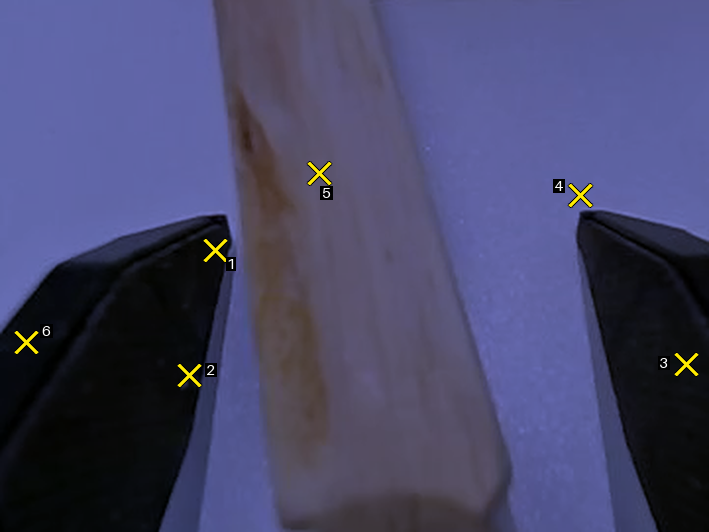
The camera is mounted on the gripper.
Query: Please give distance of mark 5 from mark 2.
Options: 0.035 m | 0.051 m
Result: 0.035 m
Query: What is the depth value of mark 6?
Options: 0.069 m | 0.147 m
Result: 0.069 m
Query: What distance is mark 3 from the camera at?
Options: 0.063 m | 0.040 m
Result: 0.063 m
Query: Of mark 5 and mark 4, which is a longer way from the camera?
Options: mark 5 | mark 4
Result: mark 4
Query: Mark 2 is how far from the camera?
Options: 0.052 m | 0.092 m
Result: 0.092 m
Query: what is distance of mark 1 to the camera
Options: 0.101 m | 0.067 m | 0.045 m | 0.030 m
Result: 0.101 m
